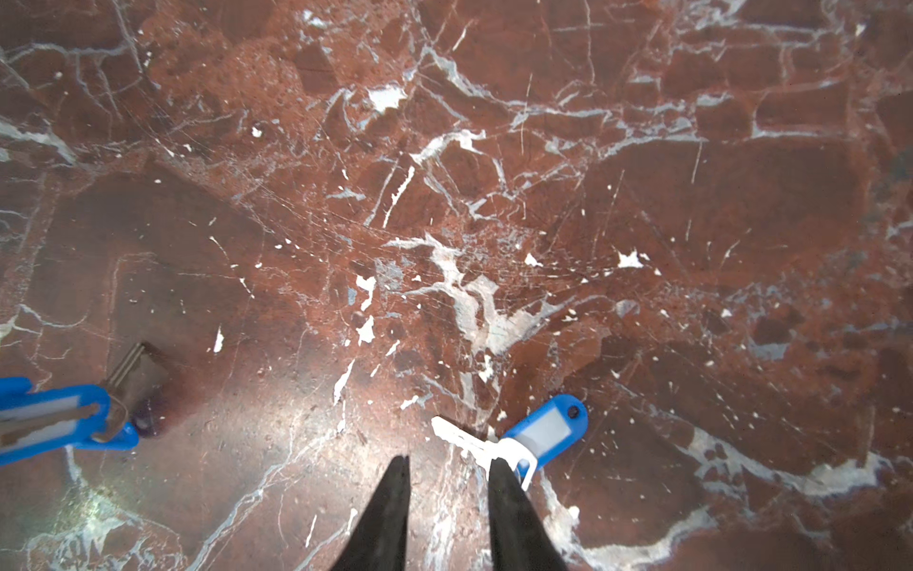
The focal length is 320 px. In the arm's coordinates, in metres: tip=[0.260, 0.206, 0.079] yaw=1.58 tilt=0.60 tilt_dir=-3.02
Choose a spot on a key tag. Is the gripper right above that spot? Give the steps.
Key tag: at (553, 427)
Spot straight below the gripper: (458, 412)
Error right in the image ≈ 0.047 m
Error up in the image ≈ -0.004 m
Image right, in the arm's axes = (cos(yaw), sin(yaw)) = (cos(1.58), sin(1.58)) = (-0.009, 1.000)
Image up, in the arm's axes = (-sin(yaw), cos(yaw)) = (-1.000, -0.009)
Move = error right × image right + error up × image up = 0.047 × (-0.009, 1.000) + (-0.004) × (-1.000, -0.009) = (0.004, 0.047) m
Target = tip + move = (0.260, 0.206) + (0.004, 0.047) = (0.264, 0.253) m
Length of the move = √(0.004² + 0.047²) = 0.047 m
Lined up (within 0.02 m)? 0.047 ≥ 0.02, so no
